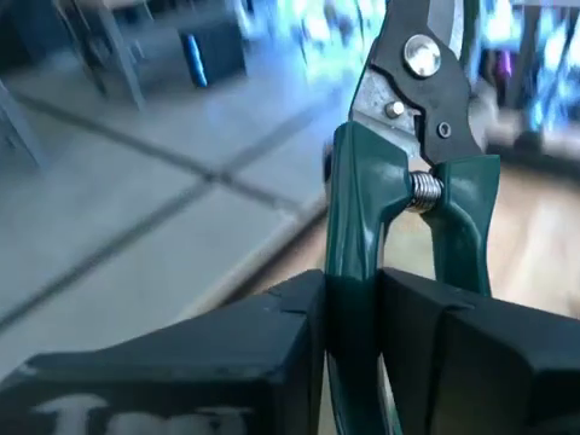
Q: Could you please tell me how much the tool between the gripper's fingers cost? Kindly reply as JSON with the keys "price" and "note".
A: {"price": null, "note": "I can't tell what the tool cost from a photo."}
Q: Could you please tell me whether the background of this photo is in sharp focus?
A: No, it's blurry.
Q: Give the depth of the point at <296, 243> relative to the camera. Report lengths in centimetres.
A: ~53.9 centimetres
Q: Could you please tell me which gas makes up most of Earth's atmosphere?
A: Nitrogen.
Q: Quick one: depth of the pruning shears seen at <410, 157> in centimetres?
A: ~10.5 centimetres
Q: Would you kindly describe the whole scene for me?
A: A pair of pruning shears with green handles and a coiled metal spring is held upright between two dark gripper fingers. Behind it is a blurred indoor space with a pale floor crossed by dark lines, a light brown surface on the right, and bright bluish light near the top.
